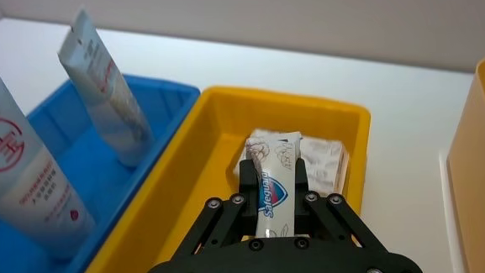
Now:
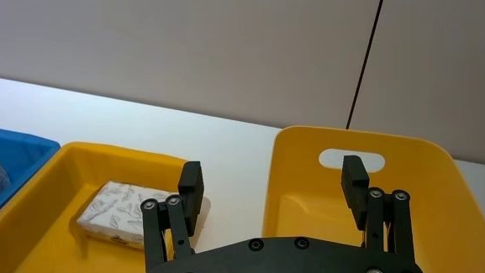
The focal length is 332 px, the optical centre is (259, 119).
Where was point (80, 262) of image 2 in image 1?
hidden
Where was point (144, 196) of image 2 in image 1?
[299, 146]
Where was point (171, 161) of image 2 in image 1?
[327, 105]
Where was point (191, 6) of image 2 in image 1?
out of view
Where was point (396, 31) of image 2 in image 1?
out of view
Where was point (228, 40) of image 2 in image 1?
out of view
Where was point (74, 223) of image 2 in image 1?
[230, 173]
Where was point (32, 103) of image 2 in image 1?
[150, 53]
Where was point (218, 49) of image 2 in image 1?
out of view
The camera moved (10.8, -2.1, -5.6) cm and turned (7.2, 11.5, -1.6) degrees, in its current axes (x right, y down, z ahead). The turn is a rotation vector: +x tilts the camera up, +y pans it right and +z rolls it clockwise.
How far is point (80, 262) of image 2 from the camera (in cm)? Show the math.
In image 1: hidden, so can't triangulate
Estimated depth: about 35.5 cm
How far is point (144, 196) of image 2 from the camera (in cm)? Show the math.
In image 1: (299, 146)
Lens distortion: small
Corrected for the turn = (299, 146) rotated by (-7.2, -11.5, 1.6) degrees = (231, 189)
Parallax in x = 231 - 144 = 87 px
Pixels from centre = 231 - 259 = -28 px
Depth = (focal length * move right - pixels from centre * move ahead) / parallax = (332 * 10.8 - (-28) * (-5.6)) / 87 = (3585.6 - 156.8) / 87 = 3428.8 / 87 = 39.4 cm
